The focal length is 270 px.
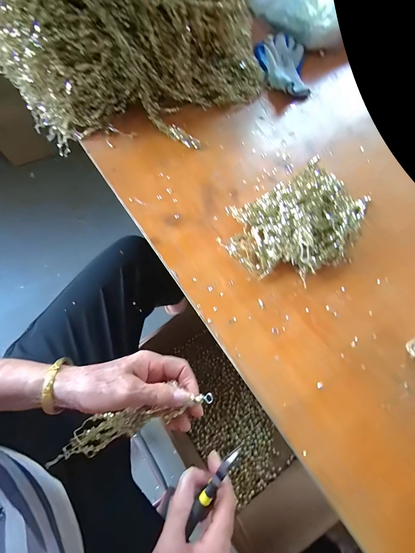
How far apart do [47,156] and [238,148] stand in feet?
3.07

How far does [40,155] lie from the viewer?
1047mm

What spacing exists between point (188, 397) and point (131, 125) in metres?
0.45

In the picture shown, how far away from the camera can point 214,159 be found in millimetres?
455

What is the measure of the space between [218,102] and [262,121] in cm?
8.9

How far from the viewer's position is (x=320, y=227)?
382mm

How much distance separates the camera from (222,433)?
789 millimetres

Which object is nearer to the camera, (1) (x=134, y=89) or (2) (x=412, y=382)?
(2) (x=412, y=382)

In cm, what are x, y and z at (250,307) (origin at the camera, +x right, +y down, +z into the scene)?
(5.5, 4.0, 35.2)

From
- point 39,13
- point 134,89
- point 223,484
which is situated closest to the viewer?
point 223,484

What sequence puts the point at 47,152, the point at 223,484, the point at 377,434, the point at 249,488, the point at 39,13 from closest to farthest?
the point at 223,484 → the point at 377,434 → the point at 39,13 → the point at 249,488 → the point at 47,152

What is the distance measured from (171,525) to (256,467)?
25.33 inches

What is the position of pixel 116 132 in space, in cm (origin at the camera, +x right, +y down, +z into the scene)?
(-15.2, -24.2, 45.5)

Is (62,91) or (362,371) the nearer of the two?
(362,371)

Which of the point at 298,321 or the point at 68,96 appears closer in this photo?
the point at 298,321

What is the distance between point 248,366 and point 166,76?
18.73 inches

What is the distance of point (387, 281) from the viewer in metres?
0.38

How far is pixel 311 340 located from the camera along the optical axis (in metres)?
0.34

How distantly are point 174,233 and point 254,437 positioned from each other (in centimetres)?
69.2

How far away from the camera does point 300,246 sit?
13.66 inches

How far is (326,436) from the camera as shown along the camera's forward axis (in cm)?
29.9

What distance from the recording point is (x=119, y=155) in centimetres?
45.1

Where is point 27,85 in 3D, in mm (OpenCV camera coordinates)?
(-284, -301, 429)
